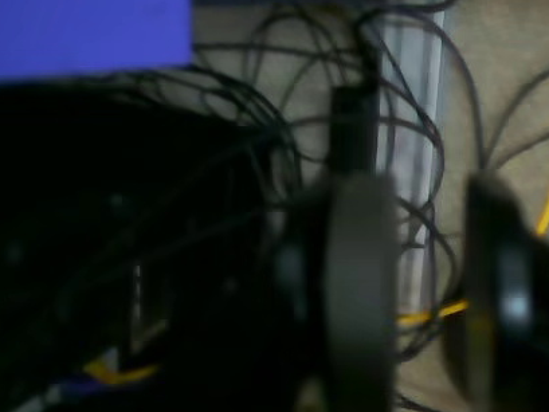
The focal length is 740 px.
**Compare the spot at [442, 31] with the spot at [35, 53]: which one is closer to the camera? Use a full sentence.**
From the camera's viewpoint, the closer of the spot at [442, 31] and the spot at [35, 53] is the spot at [35, 53].

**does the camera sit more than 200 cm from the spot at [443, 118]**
no

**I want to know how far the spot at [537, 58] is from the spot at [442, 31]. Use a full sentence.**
A string stretched from the spot at [537, 58] to the spot at [442, 31] would measure 10 cm.

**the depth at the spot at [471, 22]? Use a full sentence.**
From the viewpoint of this photo, the spot at [471, 22] is 73 cm away.

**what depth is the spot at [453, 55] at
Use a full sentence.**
In camera coordinates, the spot at [453, 55] has a depth of 74 cm.

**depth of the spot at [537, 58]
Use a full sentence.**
Relative to the camera, the spot at [537, 58] sits at a depth of 71 cm.

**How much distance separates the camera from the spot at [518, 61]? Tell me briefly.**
The spot at [518, 61] is at a depth of 72 cm.

